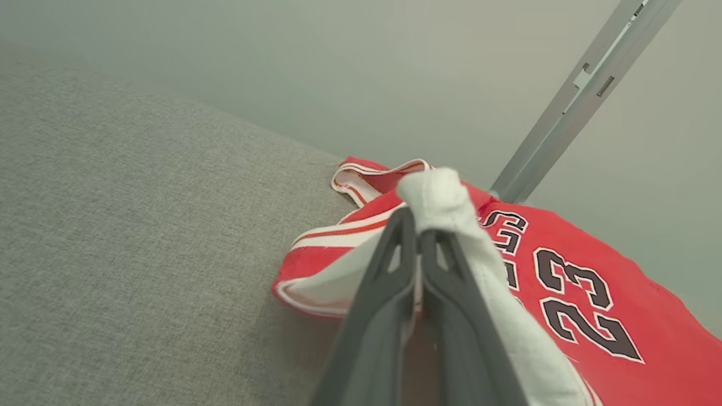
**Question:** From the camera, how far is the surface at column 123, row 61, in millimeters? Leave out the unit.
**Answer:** 649

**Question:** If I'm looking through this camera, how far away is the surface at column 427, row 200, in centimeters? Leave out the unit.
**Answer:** 9.1

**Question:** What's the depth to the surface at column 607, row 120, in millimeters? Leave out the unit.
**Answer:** 629

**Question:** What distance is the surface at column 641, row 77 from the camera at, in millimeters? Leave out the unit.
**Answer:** 583

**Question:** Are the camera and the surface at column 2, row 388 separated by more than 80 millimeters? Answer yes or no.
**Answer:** yes

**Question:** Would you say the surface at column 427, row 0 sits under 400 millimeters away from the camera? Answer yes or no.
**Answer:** no

